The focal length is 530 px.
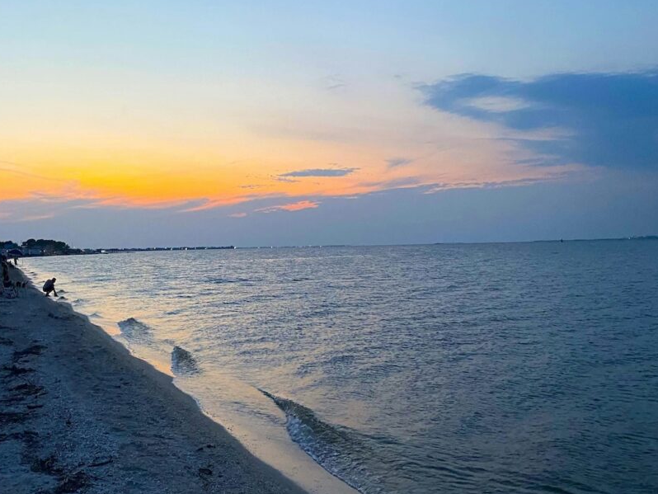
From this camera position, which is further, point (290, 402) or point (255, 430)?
point (290, 402)

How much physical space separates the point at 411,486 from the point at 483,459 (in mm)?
1768

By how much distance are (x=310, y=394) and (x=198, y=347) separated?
346 inches

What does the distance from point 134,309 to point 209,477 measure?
30092mm

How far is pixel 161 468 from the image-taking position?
800cm

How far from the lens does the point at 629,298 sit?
35.6 m

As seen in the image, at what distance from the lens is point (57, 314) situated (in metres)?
28.2

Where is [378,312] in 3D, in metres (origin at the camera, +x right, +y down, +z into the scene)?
(2.92, 3.91, 31.53)

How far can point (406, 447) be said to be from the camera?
10125 mm

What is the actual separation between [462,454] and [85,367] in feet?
36.1

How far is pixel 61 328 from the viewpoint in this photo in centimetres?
2297

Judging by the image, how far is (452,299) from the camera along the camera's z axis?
37383 mm

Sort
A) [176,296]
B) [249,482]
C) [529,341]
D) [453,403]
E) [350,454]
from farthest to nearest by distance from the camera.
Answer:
[176,296]
[529,341]
[453,403]
[350,454]
[249,482]

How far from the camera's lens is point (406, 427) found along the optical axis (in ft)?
36.9

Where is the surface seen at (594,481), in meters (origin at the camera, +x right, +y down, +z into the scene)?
(4.31, 3.82, 8.71)

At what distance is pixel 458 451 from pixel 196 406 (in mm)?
6227

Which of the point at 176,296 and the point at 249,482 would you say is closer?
the point at 249,482

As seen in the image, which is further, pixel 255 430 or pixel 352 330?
pixel 352 330

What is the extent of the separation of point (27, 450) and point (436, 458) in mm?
6842

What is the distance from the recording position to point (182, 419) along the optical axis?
11.0 metres

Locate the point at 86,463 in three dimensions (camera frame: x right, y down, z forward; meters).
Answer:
(-3.65, 3.26, 7.85)

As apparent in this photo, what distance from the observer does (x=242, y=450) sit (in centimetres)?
968

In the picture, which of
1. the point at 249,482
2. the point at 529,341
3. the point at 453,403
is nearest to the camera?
the point at 249,482
